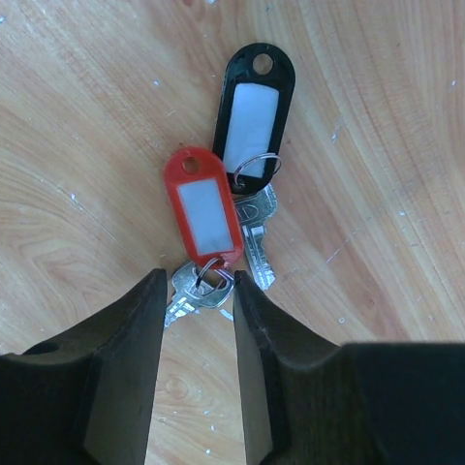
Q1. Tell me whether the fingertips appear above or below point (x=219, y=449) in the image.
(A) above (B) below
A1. A

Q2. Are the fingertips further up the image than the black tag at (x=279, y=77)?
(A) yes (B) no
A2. B

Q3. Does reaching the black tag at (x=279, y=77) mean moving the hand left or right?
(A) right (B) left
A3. A

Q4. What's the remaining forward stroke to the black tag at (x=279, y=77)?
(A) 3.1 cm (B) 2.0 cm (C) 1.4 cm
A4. A

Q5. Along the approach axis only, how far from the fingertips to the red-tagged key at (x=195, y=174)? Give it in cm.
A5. 1.2 cm.

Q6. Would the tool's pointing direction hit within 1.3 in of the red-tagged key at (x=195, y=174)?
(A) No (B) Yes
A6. A

